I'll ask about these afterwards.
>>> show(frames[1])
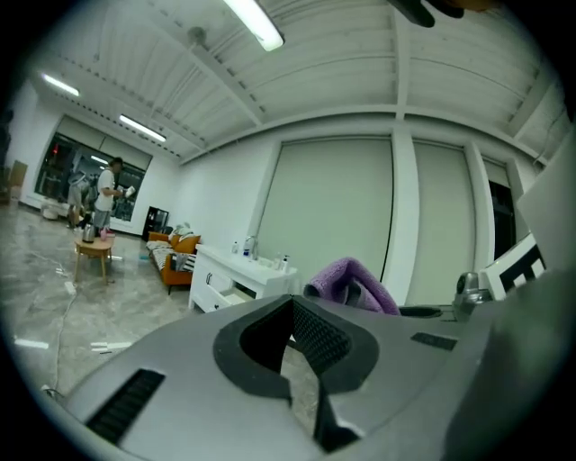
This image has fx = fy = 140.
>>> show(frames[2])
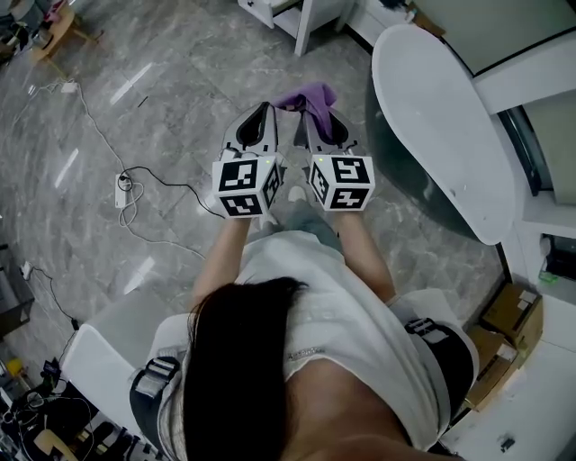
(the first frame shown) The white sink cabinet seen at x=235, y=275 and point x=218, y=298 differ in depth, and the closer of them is point x=218, y=298.
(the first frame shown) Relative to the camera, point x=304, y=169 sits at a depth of 1.71 m.
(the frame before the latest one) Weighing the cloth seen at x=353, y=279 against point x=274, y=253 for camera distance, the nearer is the cloth seen at x=353, y=279.
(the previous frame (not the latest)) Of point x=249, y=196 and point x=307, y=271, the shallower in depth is point x=307, y=271.
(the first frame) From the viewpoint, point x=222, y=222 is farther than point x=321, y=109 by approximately 0.56 m.
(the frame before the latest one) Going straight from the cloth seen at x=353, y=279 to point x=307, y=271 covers 1.37 m.
